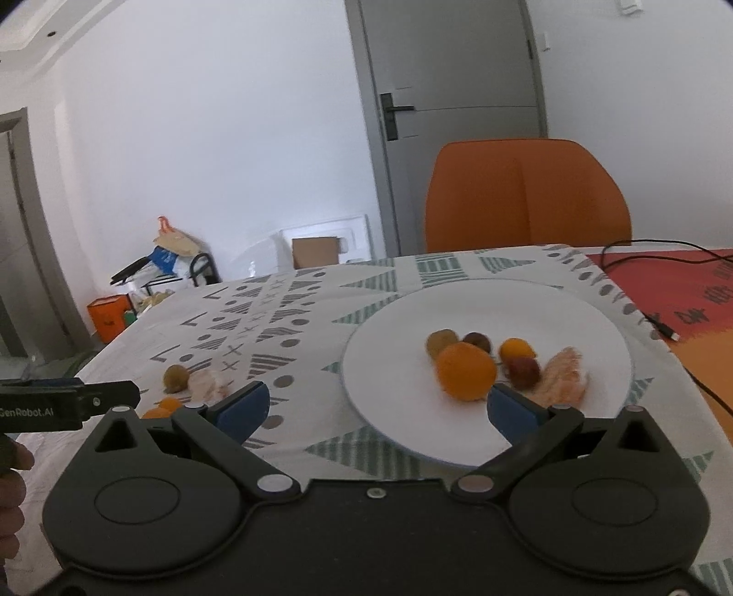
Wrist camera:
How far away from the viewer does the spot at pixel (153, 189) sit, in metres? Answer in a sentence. The spot at pixel (153, 189) lies at roughly 1.659 metres from the camera.
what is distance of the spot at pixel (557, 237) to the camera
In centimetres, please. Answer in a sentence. The spot at pixel (557, 237) appears at a camera distance of 67.0 centimetres.
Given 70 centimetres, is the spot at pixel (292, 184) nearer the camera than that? Nope
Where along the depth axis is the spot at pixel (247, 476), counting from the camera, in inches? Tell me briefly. The depth of the spot at pixel (247, 476) is 2.2 inches.
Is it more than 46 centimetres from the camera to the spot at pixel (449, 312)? Nope
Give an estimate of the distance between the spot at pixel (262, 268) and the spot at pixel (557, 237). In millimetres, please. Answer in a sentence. The spot at pixel (262, 268) and the spot at pixel (557, 237) sit about 1332 millimetres from each other.
